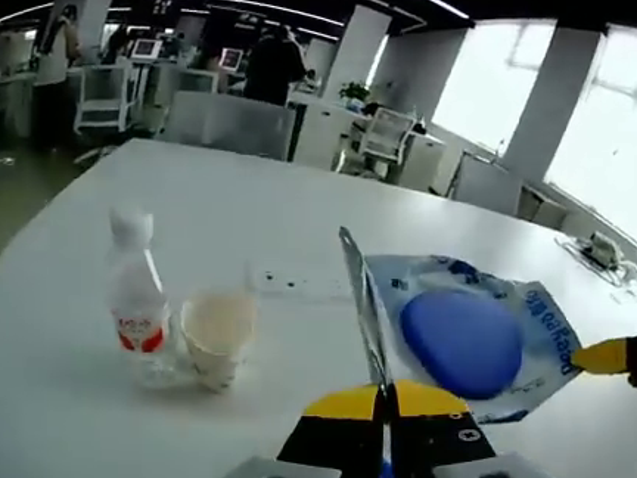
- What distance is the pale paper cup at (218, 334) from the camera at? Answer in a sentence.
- It's roughly 29.6 cm from the lens.
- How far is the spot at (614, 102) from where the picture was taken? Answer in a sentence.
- The camera is 148.3 cm from the spot at (614, 102).
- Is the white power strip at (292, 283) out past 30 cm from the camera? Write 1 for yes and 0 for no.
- 1
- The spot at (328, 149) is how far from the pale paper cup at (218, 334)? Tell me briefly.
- Approximately 299.4 cm.
